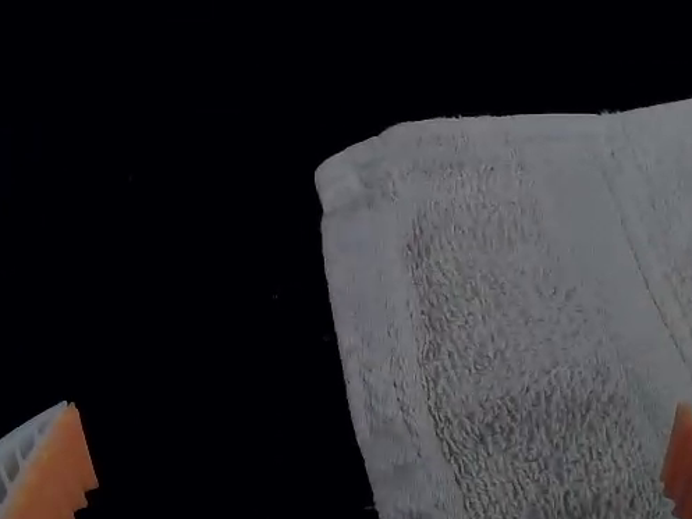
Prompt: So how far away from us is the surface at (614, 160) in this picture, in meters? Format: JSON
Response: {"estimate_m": 0.202}

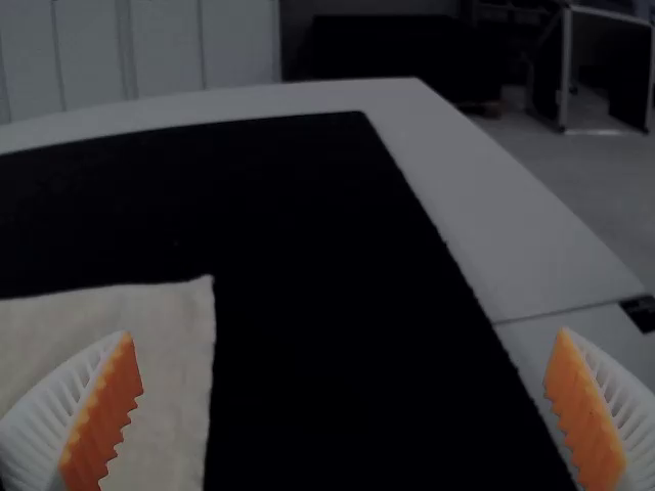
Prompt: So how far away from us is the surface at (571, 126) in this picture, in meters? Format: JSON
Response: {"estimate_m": 3.154}

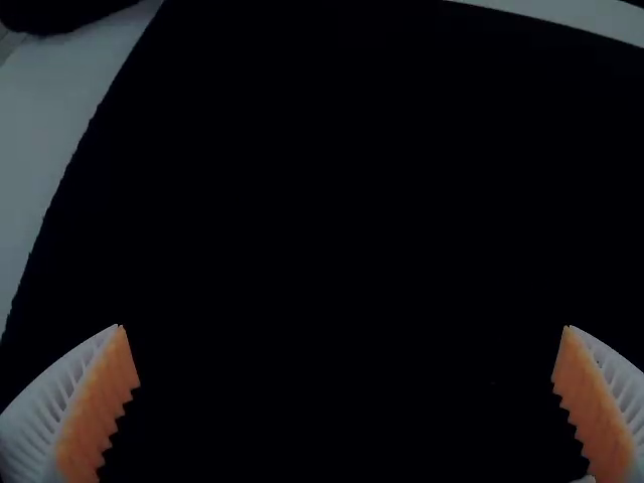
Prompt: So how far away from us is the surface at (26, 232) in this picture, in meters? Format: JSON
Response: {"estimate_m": 0.368}

